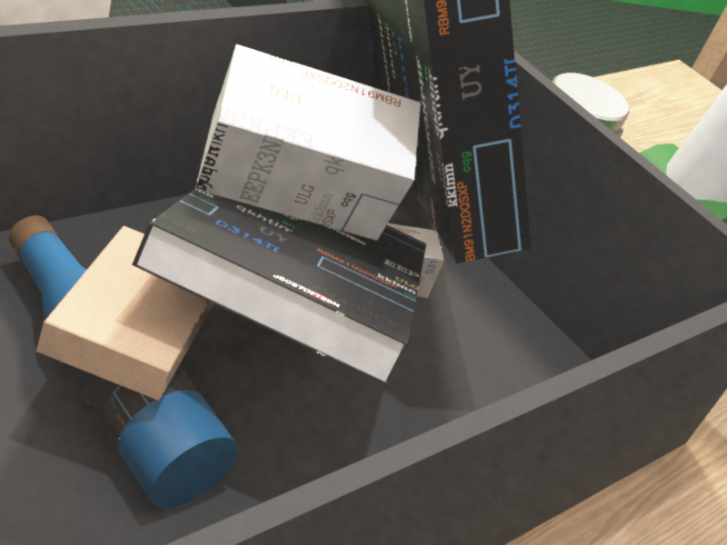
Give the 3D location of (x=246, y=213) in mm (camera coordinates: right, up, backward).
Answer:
(-76, 39, -683)

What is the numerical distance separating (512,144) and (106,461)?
1.050 feet

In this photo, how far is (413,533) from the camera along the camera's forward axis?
1.871 ft

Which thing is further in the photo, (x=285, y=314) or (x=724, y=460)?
(x=724, y=460)

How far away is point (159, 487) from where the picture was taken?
616mm

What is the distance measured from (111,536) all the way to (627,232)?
444 millimetres

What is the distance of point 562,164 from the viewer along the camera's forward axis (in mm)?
850

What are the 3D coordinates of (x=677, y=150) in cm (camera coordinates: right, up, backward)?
(26.3, 10.2, -88.2)

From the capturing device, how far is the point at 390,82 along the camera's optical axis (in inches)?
32.29

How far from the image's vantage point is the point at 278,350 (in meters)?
0.773

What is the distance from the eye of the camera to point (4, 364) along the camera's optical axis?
68.9 centimetres

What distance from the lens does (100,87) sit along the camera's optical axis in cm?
74.8

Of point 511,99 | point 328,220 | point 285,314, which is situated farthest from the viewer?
point 328,220

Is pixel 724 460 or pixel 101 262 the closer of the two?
pixel 101 262

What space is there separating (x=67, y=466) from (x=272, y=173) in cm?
22.0

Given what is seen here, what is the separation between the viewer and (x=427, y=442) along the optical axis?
0.514m

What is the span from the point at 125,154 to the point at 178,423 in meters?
0.270
